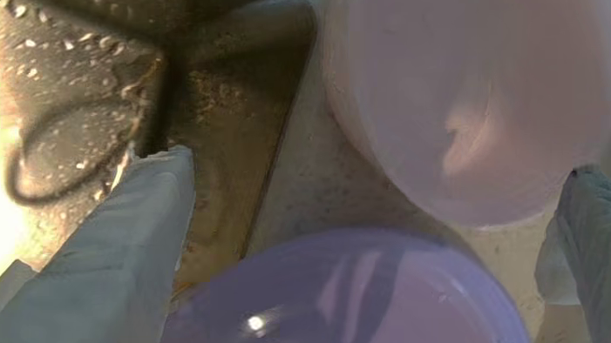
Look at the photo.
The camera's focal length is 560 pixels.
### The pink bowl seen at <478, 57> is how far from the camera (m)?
0.232 meters.

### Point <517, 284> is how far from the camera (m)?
0.279 meters.

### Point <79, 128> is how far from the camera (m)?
0.397 meters.

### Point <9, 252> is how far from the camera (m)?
0.388 meters.

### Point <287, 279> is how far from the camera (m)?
0.206 meters.

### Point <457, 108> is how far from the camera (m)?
0.235 meters.

